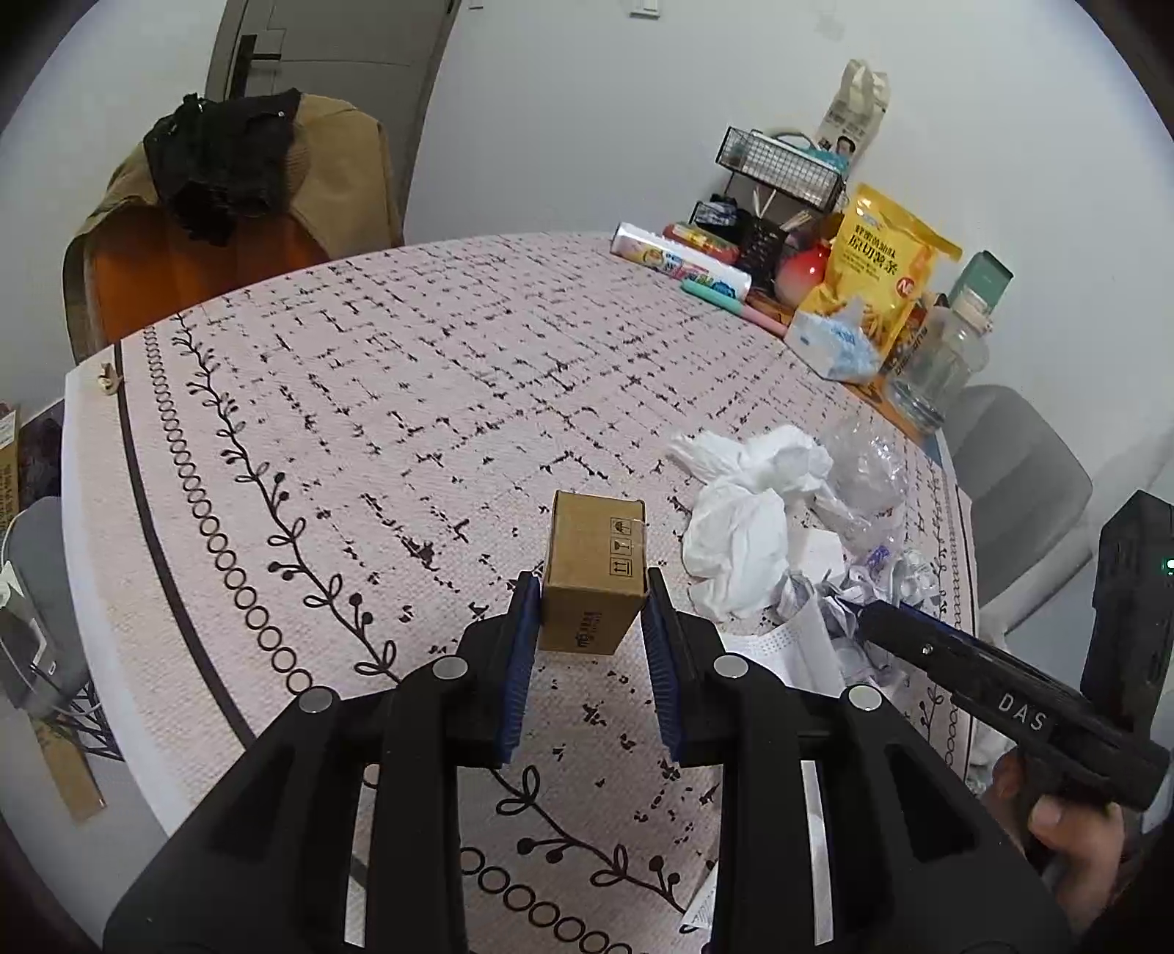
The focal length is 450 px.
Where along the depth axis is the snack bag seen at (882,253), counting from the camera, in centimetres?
56.1 cm.

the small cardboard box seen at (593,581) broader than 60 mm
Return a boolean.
False

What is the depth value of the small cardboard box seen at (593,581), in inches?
The camera is 4.3 in from the small cardboard box seen at (593,581).

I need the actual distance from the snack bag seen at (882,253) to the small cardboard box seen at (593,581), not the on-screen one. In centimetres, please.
My estimate is 76.7 cm.

